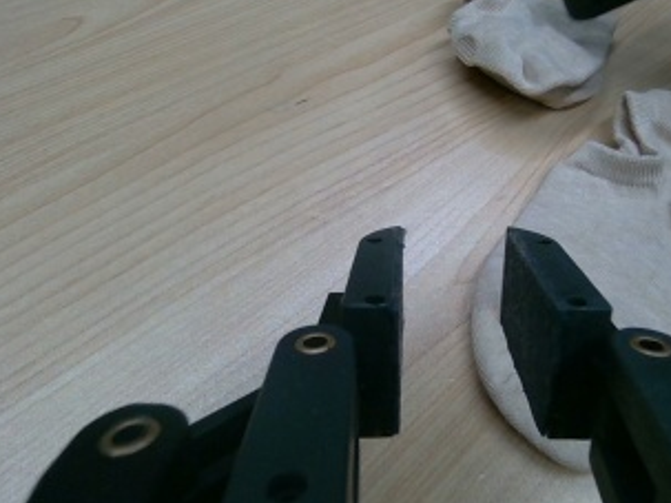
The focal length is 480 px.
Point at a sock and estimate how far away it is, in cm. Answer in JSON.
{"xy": [539, 49], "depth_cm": 21.4}
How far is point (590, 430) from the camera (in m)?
0.078
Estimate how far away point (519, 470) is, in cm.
13.2
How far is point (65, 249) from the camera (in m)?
0.158
